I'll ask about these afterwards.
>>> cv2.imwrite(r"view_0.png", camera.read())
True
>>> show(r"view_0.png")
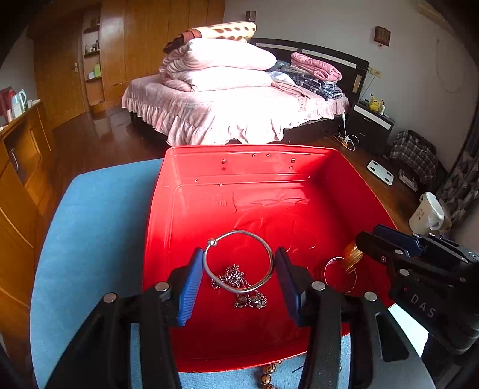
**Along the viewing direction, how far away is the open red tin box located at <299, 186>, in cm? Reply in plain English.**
The open red tin box located at <299, 186> is at a depth of 28.3 centimeters.

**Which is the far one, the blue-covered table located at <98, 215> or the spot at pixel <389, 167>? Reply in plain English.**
Of the blue-covered table located at <98, 215> and the spot at pixel <389, 167>, the one sitting further away is the spot at pixel <389, 167>.

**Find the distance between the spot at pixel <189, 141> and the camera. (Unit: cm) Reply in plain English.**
The spot at pixel <189, 141> sits 82.1 centimeters from the camera.

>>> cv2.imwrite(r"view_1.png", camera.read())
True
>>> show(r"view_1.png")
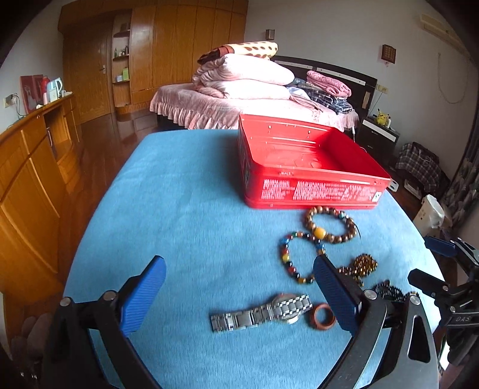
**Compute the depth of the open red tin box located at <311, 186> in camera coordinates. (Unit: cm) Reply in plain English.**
The estimated depth of the open red tin box located at <311, 186> from the camera is 22.7 centimeters.

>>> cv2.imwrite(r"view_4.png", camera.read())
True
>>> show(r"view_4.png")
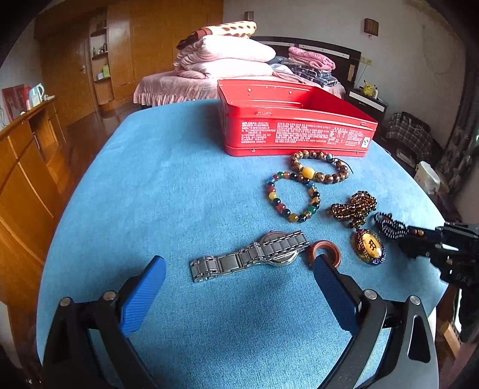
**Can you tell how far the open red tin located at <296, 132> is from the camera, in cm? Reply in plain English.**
The camera sees the open red tin located at <296, 132> at a depth of 21.6 centimeters.

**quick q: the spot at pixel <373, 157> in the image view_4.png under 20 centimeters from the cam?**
No

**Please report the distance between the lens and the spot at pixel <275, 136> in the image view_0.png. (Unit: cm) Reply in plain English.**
Measured from the camera, the spot at pixel <275, 136> in the image view_0.png is 99.3 centimeters away.

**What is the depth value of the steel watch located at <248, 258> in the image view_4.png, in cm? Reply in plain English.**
Looking through the camera, the steel watch located at <248, 258> in the image view_4.png is about 13.0 centimeters away.

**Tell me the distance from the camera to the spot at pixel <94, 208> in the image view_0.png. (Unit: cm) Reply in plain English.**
The spot at pixel <94, 208> in the image view_0.png has a depth from the camera of 21.6 centimeters.

